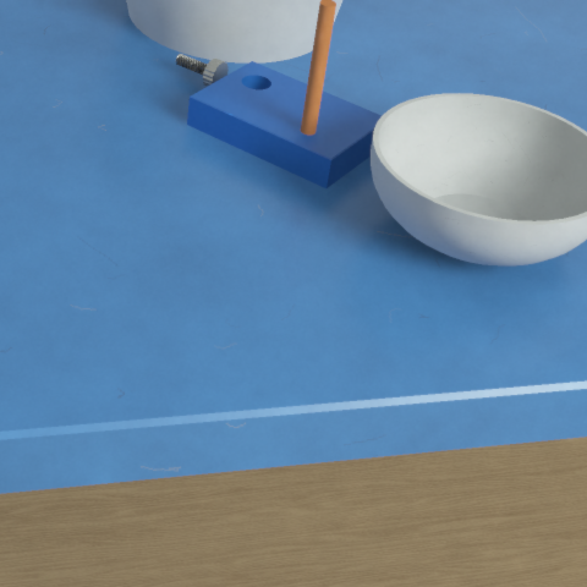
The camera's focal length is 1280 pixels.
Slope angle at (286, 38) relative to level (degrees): 79
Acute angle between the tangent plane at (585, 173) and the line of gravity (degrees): 17
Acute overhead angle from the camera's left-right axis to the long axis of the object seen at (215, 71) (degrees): 32
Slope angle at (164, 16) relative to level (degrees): 78
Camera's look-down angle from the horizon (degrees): 37
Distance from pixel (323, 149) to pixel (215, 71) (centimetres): 8.7
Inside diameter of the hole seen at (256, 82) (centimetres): 1.5
